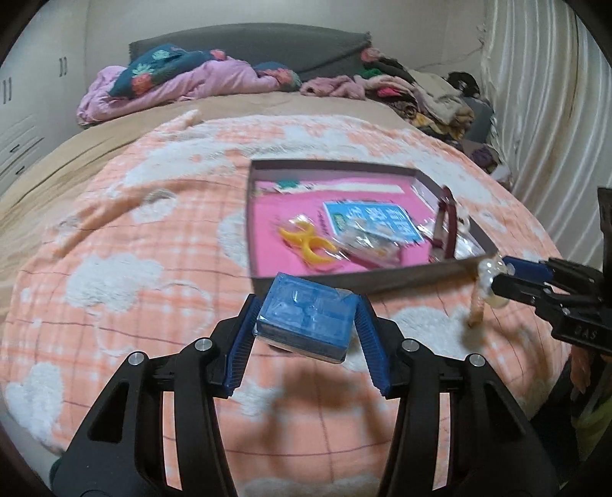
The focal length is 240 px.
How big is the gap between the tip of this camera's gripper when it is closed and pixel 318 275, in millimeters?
50

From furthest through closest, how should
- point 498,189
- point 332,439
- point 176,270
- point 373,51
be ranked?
point 373,51 → point 498,189 → point 176,270 → point 332,439

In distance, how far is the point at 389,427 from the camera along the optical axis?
132 mm

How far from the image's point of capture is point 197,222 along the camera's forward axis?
0.270m

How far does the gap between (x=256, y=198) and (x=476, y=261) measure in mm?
299

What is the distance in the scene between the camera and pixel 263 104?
90.5cm

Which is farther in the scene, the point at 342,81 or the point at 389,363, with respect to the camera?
the point at 342,81

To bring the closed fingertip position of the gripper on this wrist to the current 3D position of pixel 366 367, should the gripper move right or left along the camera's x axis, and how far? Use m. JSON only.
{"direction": "right", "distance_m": 0.050}

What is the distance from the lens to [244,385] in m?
0.149

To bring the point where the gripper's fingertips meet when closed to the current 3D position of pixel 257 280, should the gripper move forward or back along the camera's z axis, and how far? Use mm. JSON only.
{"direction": "forward", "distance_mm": 41}

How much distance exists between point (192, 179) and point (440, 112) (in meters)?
1.790

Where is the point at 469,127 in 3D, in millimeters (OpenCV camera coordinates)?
(1330, -940, 1384)

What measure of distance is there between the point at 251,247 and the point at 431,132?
1814mm

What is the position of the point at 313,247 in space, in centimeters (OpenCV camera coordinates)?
(0.9, 0.4, 24.9)

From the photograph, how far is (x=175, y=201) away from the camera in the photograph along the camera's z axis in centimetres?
29.4

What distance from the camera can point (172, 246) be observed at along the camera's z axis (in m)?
0.239

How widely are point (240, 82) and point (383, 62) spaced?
1.225m

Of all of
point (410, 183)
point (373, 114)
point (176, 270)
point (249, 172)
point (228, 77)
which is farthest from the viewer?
point (228, 77)

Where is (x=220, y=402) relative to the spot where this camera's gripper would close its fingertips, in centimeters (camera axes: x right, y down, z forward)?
(-6.2, 8.2, 0.5)

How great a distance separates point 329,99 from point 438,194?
1.092 meters

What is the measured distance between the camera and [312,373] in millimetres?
163

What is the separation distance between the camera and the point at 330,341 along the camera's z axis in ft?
0.296

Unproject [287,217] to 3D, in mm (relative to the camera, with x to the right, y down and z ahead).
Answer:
(-21, -32, 290)

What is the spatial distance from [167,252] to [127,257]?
0.182 ft

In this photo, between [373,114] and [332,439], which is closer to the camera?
[332,439]

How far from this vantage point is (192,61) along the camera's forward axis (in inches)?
39.53

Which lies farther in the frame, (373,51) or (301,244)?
(373,51)
